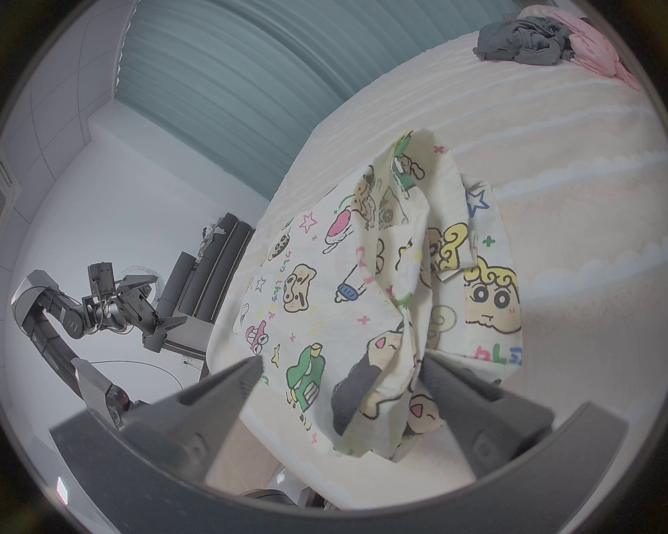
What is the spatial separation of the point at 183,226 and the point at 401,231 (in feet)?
8.082

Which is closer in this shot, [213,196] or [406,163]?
[406,163]

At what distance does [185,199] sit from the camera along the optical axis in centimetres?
167.7

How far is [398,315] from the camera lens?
9.0cm

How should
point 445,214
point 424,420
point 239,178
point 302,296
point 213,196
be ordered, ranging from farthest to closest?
point 239,178 → point 213,196 → point 302,296 → point 445,214 → point 424,420

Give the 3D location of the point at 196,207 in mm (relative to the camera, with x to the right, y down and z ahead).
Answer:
(-1667, -732, 1796)

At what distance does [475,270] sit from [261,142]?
81.22 inches

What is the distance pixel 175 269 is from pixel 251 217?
1.045m

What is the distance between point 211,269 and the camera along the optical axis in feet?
5.354

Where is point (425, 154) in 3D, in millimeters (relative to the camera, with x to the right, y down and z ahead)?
(61, -74, 98)

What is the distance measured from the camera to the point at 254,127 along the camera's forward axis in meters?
1.363

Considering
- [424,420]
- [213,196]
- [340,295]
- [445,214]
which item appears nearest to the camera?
[424,420]

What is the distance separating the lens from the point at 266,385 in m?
0.174

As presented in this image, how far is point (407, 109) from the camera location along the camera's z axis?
259 millimetres

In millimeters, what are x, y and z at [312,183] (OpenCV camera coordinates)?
(-48, -198, 398)

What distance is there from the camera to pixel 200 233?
185.7cm

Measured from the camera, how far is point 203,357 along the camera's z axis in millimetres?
1614

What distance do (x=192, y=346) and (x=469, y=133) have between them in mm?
2414

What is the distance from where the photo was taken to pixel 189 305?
1435 millimetres

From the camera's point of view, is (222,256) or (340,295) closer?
(340,295)

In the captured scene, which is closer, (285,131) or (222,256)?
(285,131)

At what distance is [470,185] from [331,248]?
0.131 metres

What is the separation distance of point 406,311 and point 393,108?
0.439m
